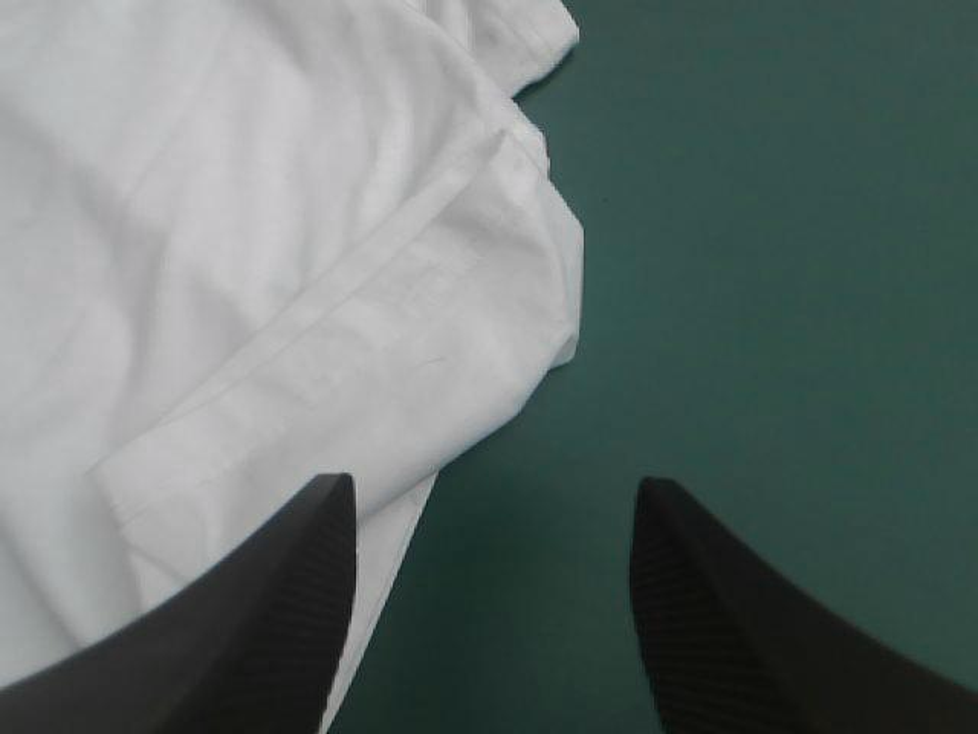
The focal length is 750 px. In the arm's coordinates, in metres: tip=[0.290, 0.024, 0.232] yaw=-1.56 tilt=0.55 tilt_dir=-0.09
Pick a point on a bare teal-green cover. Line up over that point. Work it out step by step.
Bare teal-green cover: at (763, 231)
Going straight down, the gripper lands at: (461, 500)
Gap right in the picture ≈ 0.115 m
Gap up in the picture ≈ 0.104 m
Picture right, in the arm's axes = (cos(yaw), sin(yaw)) = (cos(-1.56), sin(-1.56)) = (0.011, -1.000)
Picture up, in the arm's axes = (-sin(yaw), cos(yaw)) = (1.000, 0.011)
Move = gap right · picture right + gap up · picture up = 0.115 · (0.011, -1.000) + 0.104 · (1.000, 0.011) = (0.105, -0.114) m
Target = tip + move = (0.290, 0.024) + (0.105, -0.114) = (0.395, -0.090) m
Distance to move = √(0.105² + (-0.114)²) = 0.155 m
Lined up before moving (within 0.02 m)? 0.155 ≥ 0.02, so no
